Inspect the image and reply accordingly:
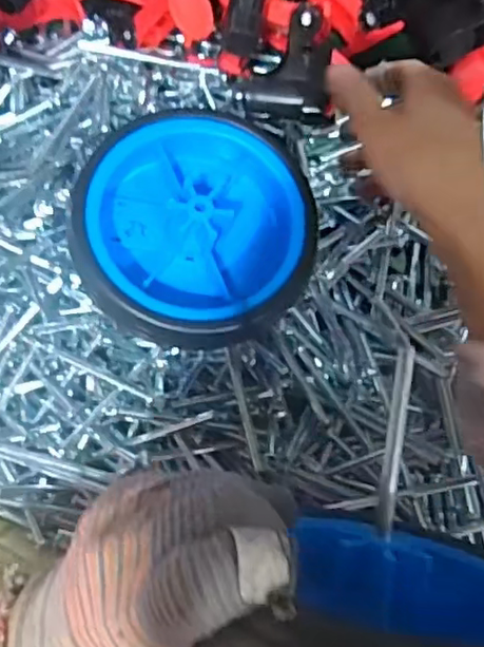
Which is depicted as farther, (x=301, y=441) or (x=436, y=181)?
(x=301, y=441)

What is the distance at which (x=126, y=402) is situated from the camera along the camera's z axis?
0.386 m

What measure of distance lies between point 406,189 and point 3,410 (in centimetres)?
26.4

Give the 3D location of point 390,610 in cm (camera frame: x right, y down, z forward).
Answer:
(4.9, 9.4, 22.6)

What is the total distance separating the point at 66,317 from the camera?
0.392m

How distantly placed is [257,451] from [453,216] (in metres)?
0.161

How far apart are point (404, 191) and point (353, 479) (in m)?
0.171

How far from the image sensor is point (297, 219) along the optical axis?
0.362 metres

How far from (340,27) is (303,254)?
0.215 m

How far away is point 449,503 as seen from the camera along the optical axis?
42.6 centimetres

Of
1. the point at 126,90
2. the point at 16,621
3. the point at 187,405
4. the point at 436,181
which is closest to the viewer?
the point at 16,621

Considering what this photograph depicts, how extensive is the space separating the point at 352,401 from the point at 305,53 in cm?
23.5

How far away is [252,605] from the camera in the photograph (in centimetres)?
18.8

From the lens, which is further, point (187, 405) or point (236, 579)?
point (187, 405)

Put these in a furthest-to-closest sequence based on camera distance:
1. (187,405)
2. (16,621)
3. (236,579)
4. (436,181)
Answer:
(187,405) → (436,181) → (16,621) → (236,579)

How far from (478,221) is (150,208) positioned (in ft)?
0.567

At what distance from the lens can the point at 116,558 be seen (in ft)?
0.711

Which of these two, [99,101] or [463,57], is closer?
[99,101]

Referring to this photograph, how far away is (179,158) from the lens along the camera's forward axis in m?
0.385

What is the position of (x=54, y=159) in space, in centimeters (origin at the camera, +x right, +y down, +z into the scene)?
(-11.8, -10.2, 40.7)

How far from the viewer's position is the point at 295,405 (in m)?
0.408

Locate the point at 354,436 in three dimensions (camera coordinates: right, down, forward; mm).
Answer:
(67, 67, 405)

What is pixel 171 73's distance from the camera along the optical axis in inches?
18.32
